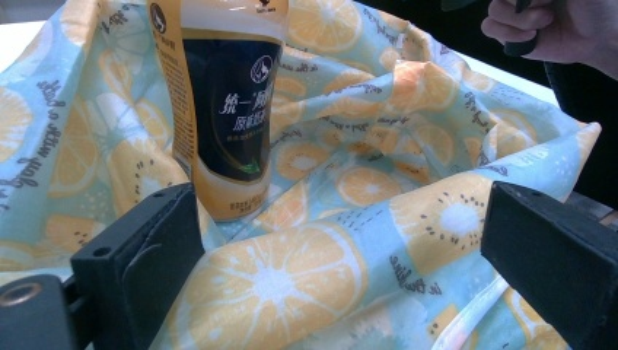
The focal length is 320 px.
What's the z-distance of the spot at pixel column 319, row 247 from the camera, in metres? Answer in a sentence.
The depth of the spot at pixel column 319, row 247 is 0.090 metres.

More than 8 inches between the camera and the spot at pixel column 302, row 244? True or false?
False

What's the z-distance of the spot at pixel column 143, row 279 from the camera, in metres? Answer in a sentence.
The spot at pixel column 143, row 279 is at a depth of 0.060 metres.

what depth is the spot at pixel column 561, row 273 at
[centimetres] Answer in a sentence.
The estimated depth of the spot at pixel column 561, row 273 from the camera is 6.5 centimetres.

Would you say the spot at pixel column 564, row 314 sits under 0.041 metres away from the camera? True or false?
False

